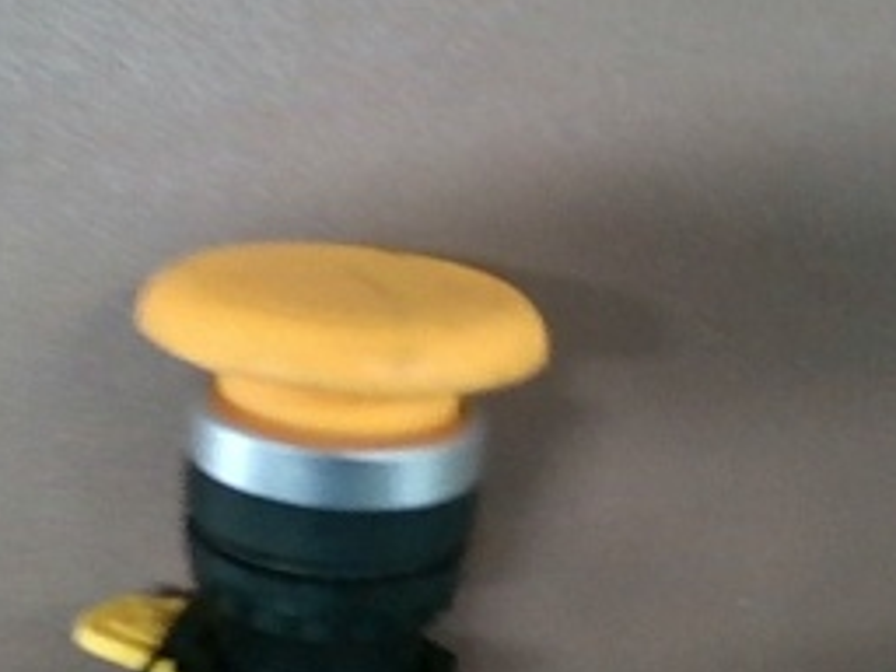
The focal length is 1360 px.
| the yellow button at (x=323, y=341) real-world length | 3.6 cm. |
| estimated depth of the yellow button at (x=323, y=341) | 12.3 cm. |
